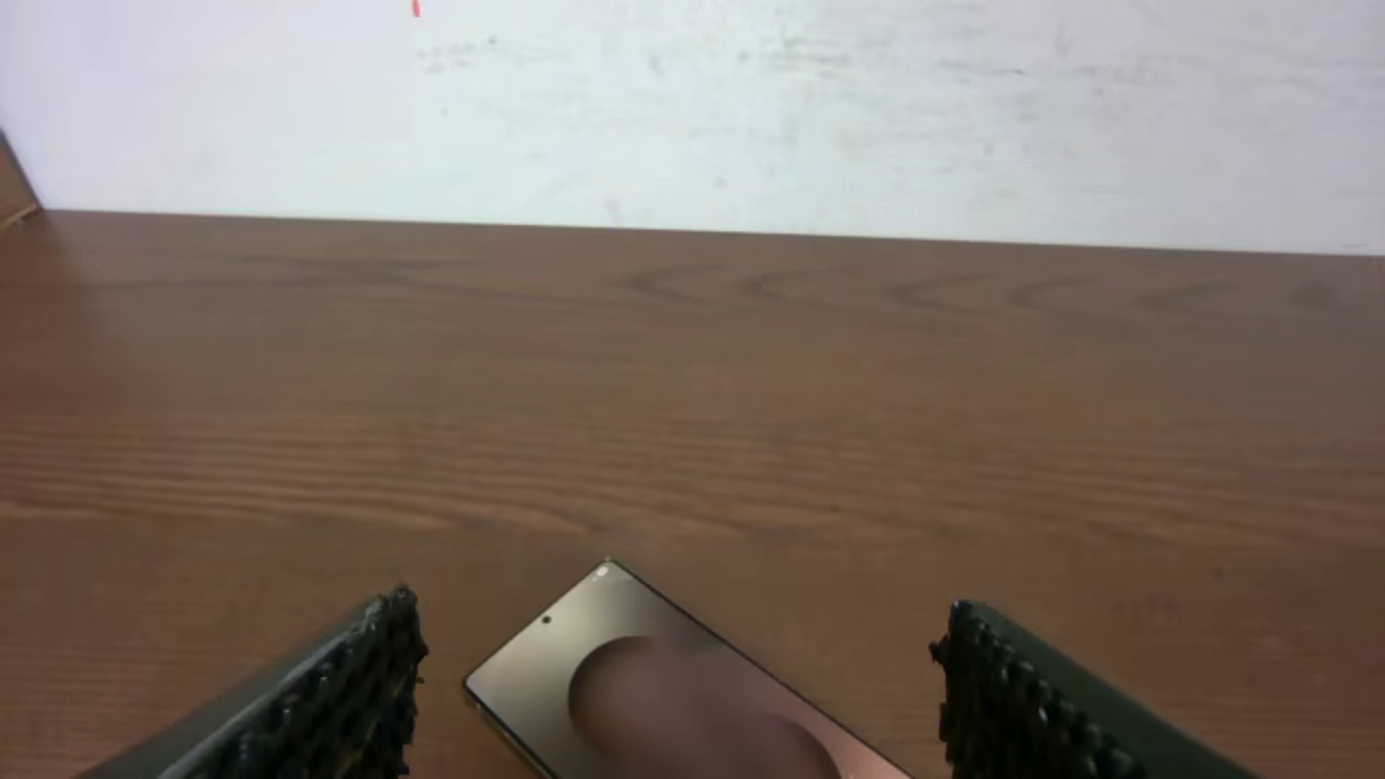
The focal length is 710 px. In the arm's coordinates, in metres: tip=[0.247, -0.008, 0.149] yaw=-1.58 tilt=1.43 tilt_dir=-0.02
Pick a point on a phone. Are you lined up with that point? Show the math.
Phone: at (648, 704)
Going straight down, the gripper lands: below the picture
Offset right in the picture ≈ -0.011 m
Offset up in the picture ≈ 0.081 m
Picture right, in the arm's axes = (cos(yaw), sin(yaw)) = (cos(-1.58), sin(-1.58)) = (-0.009, -1.000)
Picture up, in the arm's axes = (-sin(yaw), cos(yaw)) = (1.000, -0.009)
Move = offset right × picture right + offset up × picture up = -0.011 × (-0.009, -1.000) + 0.081 × (1.000, -0.009) = (0.081, 0.010) m
Target = tip + move = (0.247, -0.008) + (0.081, 0.010) = (0.328, 0.002) m
Length of the move = √(0.081² + 0.010²) = 0.082 m
Lined up (within 0.02 m)? 0.082 ≥ 0.02, so no
